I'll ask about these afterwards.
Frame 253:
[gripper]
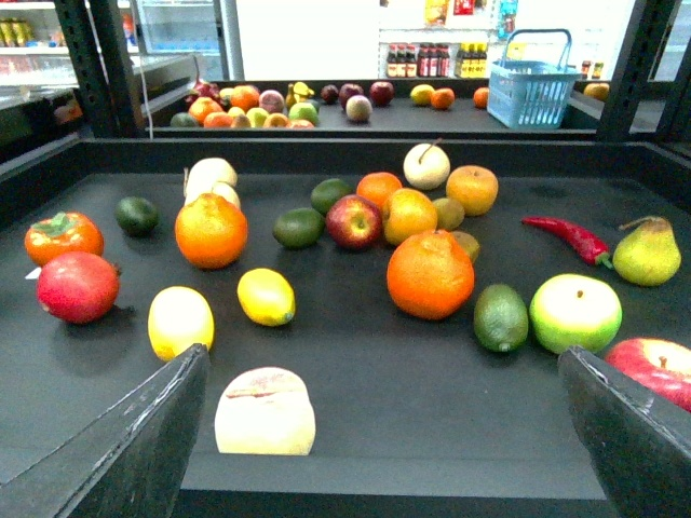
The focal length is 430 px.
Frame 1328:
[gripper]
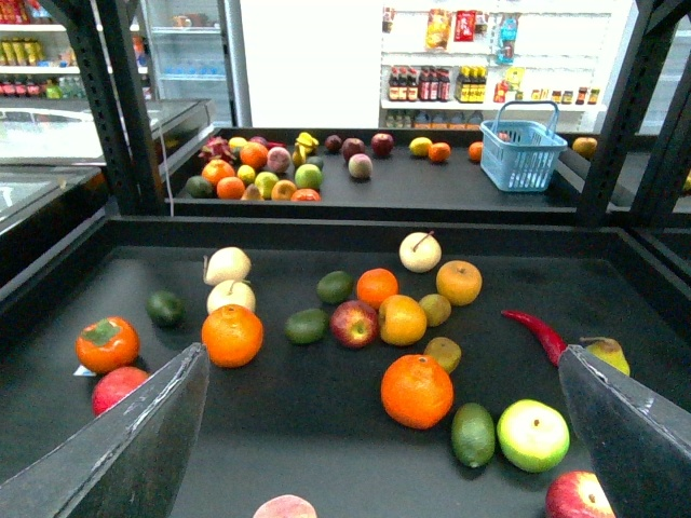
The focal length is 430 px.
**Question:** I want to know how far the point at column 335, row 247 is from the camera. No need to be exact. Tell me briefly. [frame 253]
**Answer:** It's about 67 cm away.

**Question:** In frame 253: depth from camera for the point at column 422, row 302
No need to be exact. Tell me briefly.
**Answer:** Somewhere near 49 cm.

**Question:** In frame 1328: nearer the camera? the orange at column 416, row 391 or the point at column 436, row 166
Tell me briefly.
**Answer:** Going with the orange at column 416, row 391.

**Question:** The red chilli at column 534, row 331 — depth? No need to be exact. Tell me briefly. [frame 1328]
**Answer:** I'd estimate 75 cm.

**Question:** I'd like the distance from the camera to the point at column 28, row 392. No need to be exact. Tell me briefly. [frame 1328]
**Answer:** Looks like 64 cm.

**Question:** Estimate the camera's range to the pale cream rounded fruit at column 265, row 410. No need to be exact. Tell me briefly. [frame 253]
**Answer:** About 33 cm.

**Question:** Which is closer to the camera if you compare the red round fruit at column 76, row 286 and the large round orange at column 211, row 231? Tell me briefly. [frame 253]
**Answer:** The red round fruit is nearer the lens.

